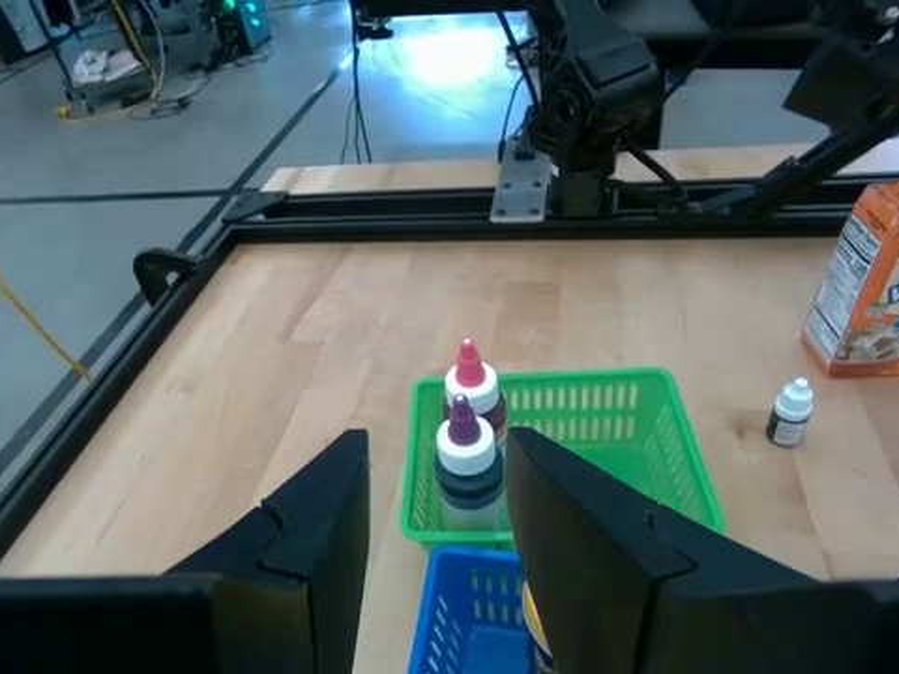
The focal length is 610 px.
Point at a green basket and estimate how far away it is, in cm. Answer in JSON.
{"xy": [607, 412], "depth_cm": 36.8}
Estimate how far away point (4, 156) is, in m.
3.67
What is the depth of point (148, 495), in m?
0.42
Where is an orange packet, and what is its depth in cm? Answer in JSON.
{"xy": [890, 311], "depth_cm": 35.4}
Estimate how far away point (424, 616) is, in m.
0.26
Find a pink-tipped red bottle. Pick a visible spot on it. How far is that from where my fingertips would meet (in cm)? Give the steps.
Where the fingertips would meet: at (434, 449), depth ~ 11.0 cm
Pink-tipped red bottle: at (471, 380), depth ~ 29.9 cm
Forward = object depth - fingertip depth = 29.9 - 11.0 = 18.9 cm
Right of the fingertips ~ 3.6 cm
Down from the fingertips ~ 0.0 cm
Distance = sqrt(forward**2 + right**2 + down**2) = sqrt(18.9**2 + 3.6**2 + 0.0**2) = 19.2 cm
